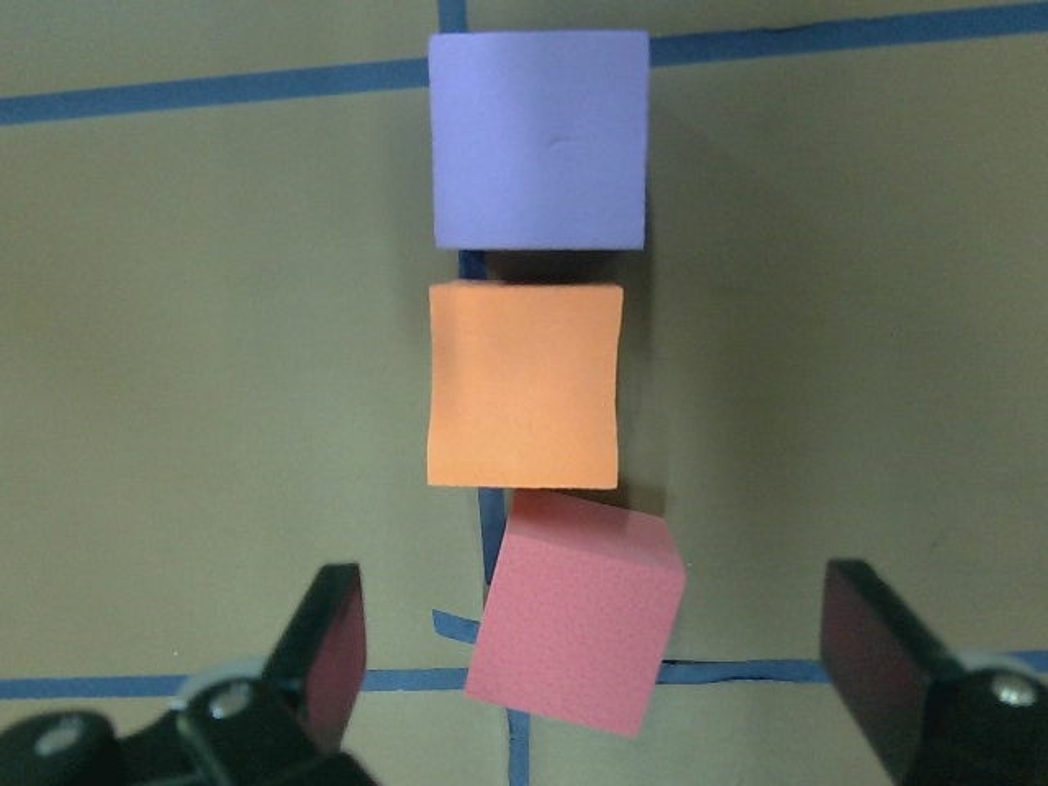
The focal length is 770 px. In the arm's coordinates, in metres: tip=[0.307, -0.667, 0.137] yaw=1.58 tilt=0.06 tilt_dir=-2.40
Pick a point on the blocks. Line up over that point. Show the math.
Blocks: at (524, 385)
Where the gripper would land: (591, 479)
Error right in the picture ≈ -0.020 m
Error up in the picture ≈ 0.029 m
Picture right, in the arm's axes = (cos(yaw), sin(yaw)) = (cos(1.58), sin(1.58)) = (-0.009, 1.000)
Picture up, in the arm's axes = (-sin(yaw), cos(yaw)) = (-1.000, -0.009)
Move = error right * picture right + error up * picture up = -0.020 * (-0.009, 1.000) + 0.029 * (-1.000, -0.009) = (-0.029, -0.020) m
Target = tip + move = (0.307, -0.667) + (-0.029, -0.020) = (0.278, -0.687) m
Distance to move = sqrt((-0.029)^2 + (-0.020)^2) = 0.035 m
Lined up already (within 0.02 m)? 0.035 >= 0.02, so no
